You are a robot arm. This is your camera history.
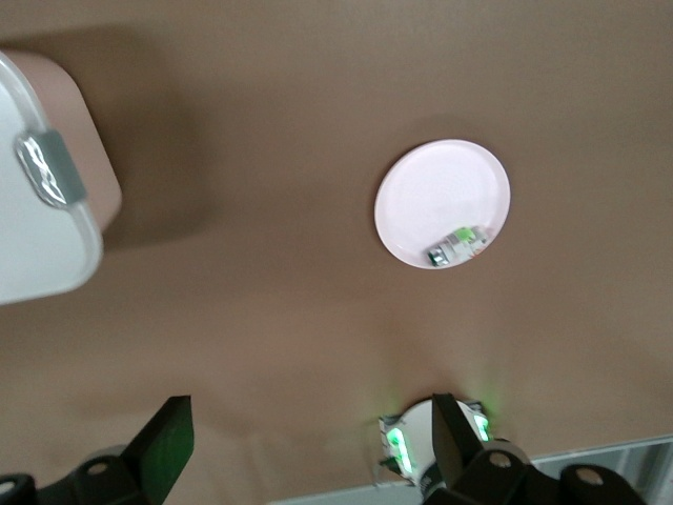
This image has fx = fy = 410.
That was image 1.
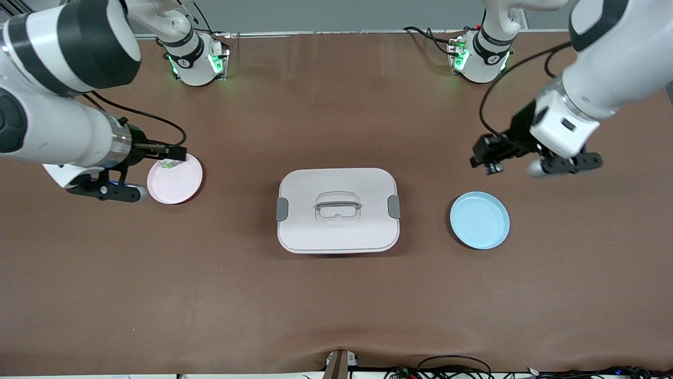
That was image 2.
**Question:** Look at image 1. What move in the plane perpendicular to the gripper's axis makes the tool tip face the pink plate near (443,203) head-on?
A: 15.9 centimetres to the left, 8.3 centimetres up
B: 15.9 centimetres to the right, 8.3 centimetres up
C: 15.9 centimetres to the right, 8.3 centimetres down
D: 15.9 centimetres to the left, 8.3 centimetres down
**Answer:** B

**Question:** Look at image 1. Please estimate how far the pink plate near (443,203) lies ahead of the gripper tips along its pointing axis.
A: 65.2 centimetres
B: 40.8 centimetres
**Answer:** B

